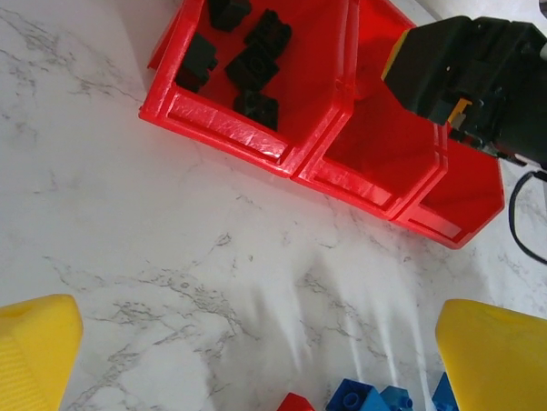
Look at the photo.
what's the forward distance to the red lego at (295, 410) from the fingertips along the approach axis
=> 7.9 cm.
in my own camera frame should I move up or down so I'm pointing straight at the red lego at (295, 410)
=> Down.
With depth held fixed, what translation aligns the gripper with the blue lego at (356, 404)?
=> 7.7 cm to the right, then 19.8 cm down.
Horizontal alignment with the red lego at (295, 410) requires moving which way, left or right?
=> Right.
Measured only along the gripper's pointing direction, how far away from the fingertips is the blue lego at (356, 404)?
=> 9.6 cm.
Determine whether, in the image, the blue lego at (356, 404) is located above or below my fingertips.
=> Below.
